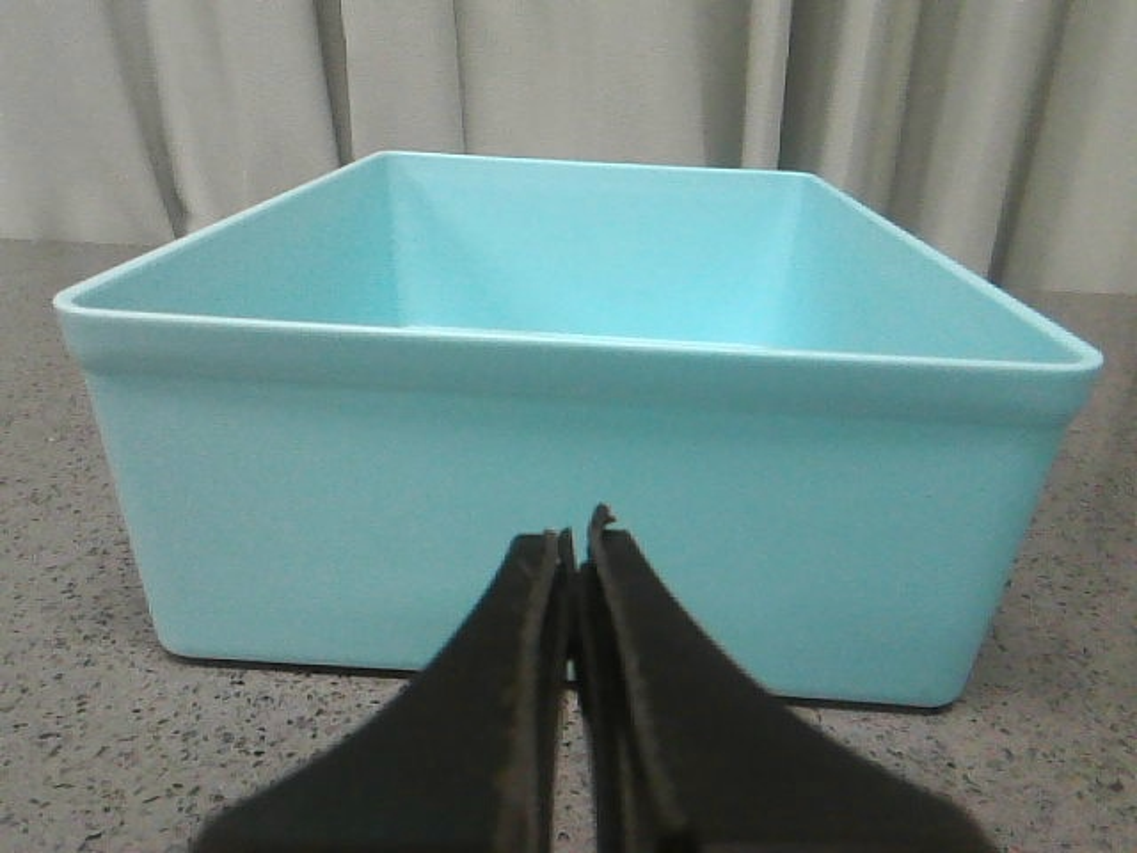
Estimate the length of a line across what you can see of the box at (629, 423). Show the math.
Physical span: about 21.8 cm
Endpoints: (89, 387), (1053, 452)
Apparent span = sqrt((1053 - 89)^2 + (452 - 387)^2) = 966 px
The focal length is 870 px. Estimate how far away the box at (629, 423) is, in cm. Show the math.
Distance = focal length * physical span / apparent span = 870 * 21.8 / 966 = 19.6 cm
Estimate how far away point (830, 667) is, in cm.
22.5
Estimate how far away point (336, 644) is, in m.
0.229
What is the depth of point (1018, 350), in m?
0.225
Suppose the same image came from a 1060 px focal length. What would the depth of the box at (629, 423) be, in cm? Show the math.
Distance = focal length * physical span / apparent span = 1060 * 21.8 / 966 = 23.9 cm
